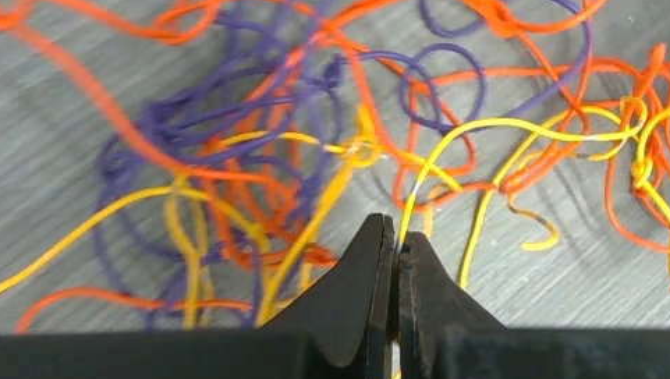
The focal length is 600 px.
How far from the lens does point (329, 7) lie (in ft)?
0.59

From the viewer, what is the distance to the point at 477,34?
19.0 centimetres

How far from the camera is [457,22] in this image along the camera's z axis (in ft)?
0.62

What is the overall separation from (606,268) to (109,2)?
0.18 m

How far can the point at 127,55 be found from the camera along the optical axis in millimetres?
171

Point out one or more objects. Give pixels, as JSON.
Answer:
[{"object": "yellow cable", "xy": [436, 165]}]

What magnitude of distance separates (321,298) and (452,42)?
0.12m

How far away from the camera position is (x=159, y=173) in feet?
0.58

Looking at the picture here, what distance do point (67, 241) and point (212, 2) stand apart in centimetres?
7.7

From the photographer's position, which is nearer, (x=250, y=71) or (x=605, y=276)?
(x=250, y=71)

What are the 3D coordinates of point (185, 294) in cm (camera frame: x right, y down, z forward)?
(-4.3, 3.0, 18.3)

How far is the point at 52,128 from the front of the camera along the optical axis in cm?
17.0

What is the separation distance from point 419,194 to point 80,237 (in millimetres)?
99

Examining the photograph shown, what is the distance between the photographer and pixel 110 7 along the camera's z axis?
0.17m

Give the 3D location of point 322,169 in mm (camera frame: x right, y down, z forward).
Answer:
(-3, -6, 184)

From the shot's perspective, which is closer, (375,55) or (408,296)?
(408,296)

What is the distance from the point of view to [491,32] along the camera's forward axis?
0.19 metres

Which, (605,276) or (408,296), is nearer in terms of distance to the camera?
(408,296)
